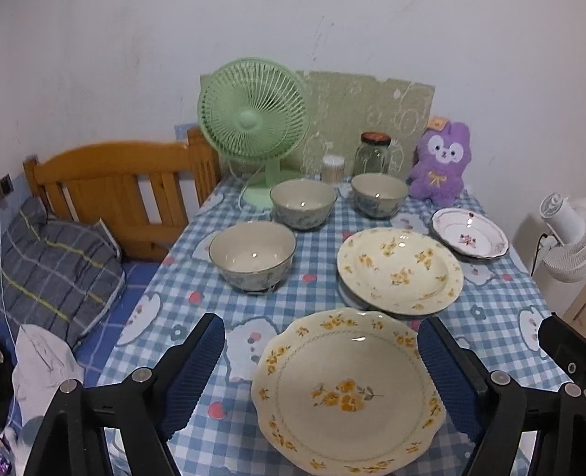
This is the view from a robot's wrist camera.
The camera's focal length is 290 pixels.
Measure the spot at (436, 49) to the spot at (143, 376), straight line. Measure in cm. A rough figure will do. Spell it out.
Seventy-eight centimetres
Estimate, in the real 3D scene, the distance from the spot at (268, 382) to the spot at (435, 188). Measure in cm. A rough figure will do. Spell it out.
Fifty-seven centimetres
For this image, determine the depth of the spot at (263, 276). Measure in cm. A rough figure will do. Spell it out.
Thirty-seven centimetres
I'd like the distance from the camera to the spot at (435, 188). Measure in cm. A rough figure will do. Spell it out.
Sixty-one centimetres
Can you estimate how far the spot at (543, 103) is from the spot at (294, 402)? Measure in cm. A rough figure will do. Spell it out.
Ninety-four centimetres
